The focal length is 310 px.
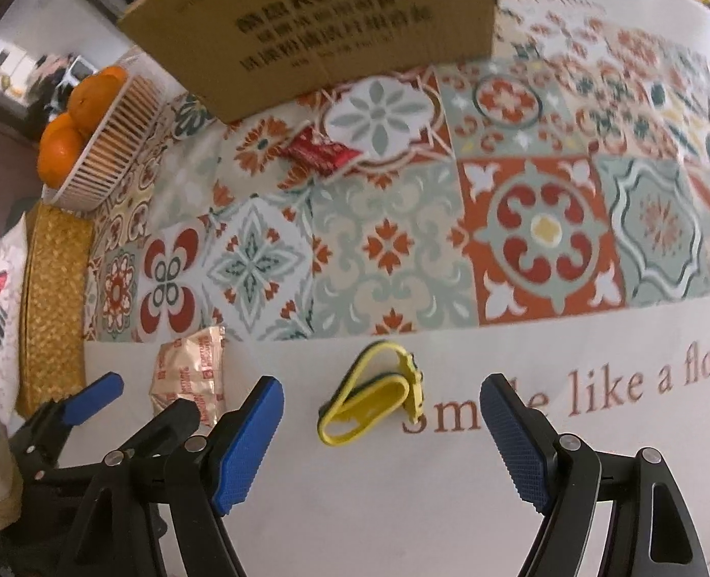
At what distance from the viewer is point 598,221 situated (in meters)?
0.14

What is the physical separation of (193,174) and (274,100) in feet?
0.32

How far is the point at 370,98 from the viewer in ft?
0.66

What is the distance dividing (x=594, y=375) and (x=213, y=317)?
0.24 m

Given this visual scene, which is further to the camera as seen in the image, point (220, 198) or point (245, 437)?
point (220, 198)

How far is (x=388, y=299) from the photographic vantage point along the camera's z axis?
171 mm

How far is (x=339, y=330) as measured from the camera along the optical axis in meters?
0.18

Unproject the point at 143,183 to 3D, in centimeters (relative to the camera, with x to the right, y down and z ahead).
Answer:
(-23.1, -11.3, 27.1)

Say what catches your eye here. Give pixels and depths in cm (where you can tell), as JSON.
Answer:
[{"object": "yellow folded band", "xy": [370, 405]}, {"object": "printed lettering", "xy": [625, 382], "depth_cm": 12.2}]

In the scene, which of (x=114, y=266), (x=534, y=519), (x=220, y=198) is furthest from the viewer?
(x=114, y=266)

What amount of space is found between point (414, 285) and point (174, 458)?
139 mm

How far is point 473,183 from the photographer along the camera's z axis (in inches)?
6.59

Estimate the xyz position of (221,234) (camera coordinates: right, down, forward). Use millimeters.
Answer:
(-98, -40, 215)

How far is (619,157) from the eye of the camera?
0.14 metres

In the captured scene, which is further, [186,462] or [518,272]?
[518,272]

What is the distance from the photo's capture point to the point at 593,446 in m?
0.12

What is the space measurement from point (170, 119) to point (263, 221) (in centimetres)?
23.1

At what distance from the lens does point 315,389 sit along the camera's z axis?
174 millimetres
